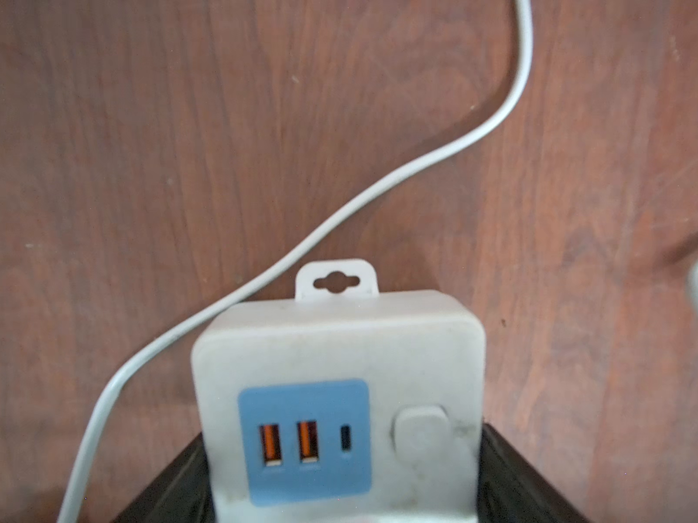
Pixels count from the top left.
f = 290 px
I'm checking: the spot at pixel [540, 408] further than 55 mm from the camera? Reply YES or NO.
YES
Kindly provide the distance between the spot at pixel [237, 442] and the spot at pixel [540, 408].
108 mm
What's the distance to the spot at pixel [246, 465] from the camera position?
76 mm
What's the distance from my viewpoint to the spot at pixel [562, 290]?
102 mm
